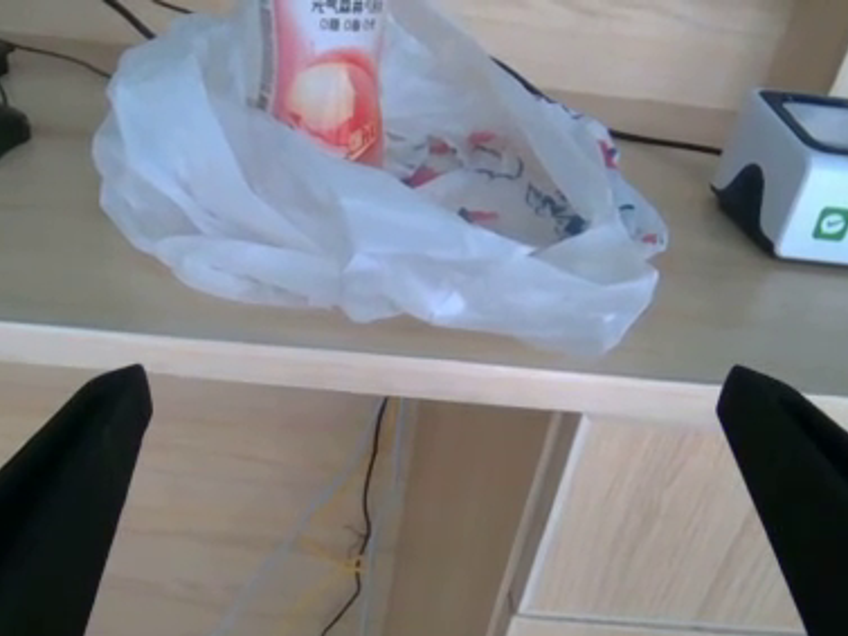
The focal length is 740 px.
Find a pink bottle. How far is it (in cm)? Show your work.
Pixel: (338, 102)
Opposite edges: (264, 83), (379, 83)
Apparent size = 379 − 264 = 115 px
Physical size ≈ 5.5 cm
Depth = focal length × physical size / apparent size = 740 × 5.5 / 115 = 35.4 cm
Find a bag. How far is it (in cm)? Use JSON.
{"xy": [493, 237], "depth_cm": 23.9}
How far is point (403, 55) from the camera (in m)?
0.499
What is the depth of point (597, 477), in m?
0.339
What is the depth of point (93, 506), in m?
0.102
